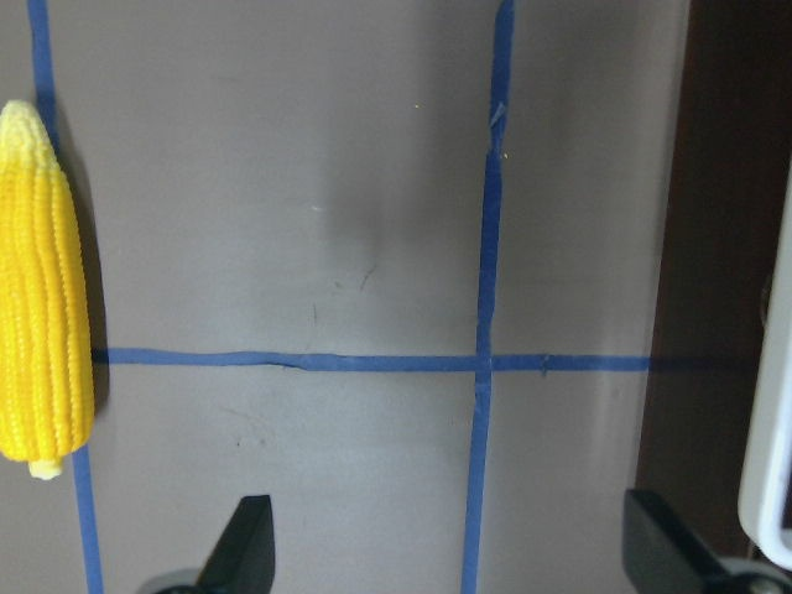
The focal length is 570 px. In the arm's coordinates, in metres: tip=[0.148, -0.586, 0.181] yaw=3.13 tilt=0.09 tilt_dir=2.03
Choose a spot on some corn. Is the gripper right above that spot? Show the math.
Corn: pixel (45, 337)
Going straight down, the gripper lands at: (409, 335)
Gap right in the image ≈ -0.189 m
Gap up in the image ≈ 0.016 m
Image right, in the arm's axes = (cos(yaw), sin(yaw)) = (cos(3.13), sin(3.13)) = (-1.000, 0.012)
Image up, in the arm's axes = (-sin(yaw), cos(yaw)) = (-0.012, -1.000)
Move = gap right × image right + gap up × image up = -0.189 × (-1.000, 0.012) + 0.016 × (-0.012, -1.000) = (0.189, -0.018) m
New position = tip + move = (0.148, -0.586) + (0.189, -0.018) = (0.337, -0.604) m
Length of the move = √(0.189² + (-0.018)²) = 0.190 m
Lined up (within 0.02 m)? 0.190 ≥ 0.02, so no
